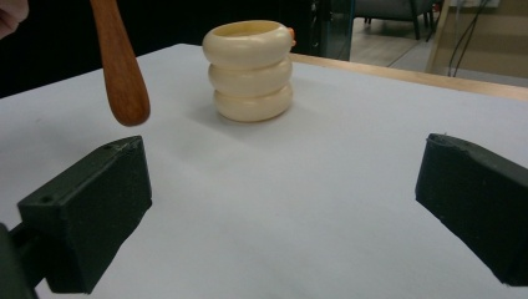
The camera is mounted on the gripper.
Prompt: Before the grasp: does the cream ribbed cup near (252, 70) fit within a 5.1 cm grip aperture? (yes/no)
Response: no

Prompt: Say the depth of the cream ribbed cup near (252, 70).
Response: approx. 29.3 cm

